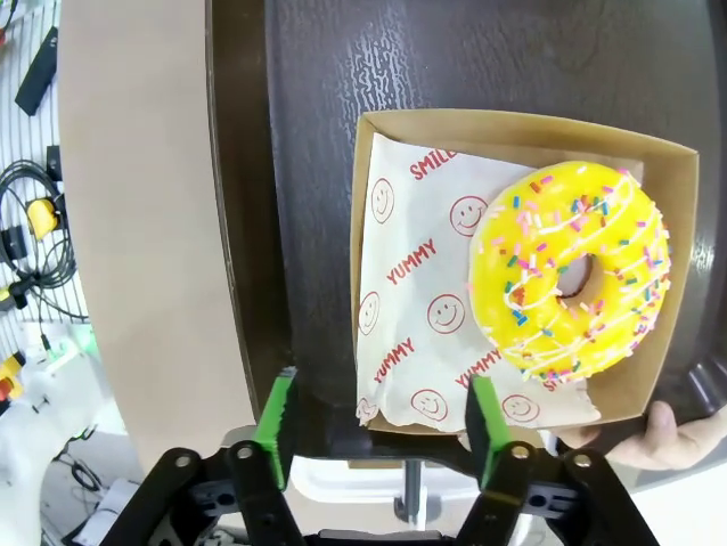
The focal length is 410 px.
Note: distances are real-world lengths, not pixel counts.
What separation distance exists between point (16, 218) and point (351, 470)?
2.354 ft

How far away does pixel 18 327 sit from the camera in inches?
24.51

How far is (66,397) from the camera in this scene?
0.538m

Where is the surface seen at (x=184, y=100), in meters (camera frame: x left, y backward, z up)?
(0.182, -0.369, 0.176)

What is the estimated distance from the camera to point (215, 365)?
1.501ft

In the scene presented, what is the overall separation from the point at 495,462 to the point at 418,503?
18.5 cm

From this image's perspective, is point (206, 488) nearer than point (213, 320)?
Yes

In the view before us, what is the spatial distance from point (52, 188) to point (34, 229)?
8.0 cm

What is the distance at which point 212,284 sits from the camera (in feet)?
1.401

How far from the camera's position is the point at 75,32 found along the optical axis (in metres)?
0.342

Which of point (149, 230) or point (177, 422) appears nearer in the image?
point (149, 230)

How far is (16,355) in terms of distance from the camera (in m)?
0.641

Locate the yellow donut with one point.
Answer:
(569, 285)

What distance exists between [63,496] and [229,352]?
263.8 cm

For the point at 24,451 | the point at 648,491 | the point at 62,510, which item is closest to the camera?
the point at 24,451

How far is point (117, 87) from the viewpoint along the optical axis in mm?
365

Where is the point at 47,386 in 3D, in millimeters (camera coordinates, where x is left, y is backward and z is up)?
(520, -519, -184)

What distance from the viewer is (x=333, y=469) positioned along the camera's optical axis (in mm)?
478
